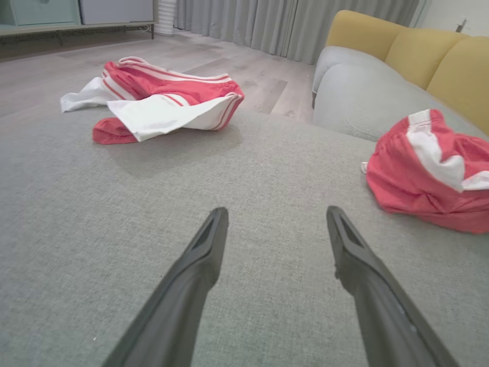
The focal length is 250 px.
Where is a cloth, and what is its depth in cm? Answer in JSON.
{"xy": [159, 100], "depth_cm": 29.8}
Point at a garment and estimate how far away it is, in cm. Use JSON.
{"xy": [442, 179], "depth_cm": 22.2}
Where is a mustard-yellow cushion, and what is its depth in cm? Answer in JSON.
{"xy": [422, 46], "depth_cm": 169.3}
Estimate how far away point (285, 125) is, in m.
0.41
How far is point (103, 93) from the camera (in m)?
0.34
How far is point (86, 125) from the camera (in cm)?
29.6
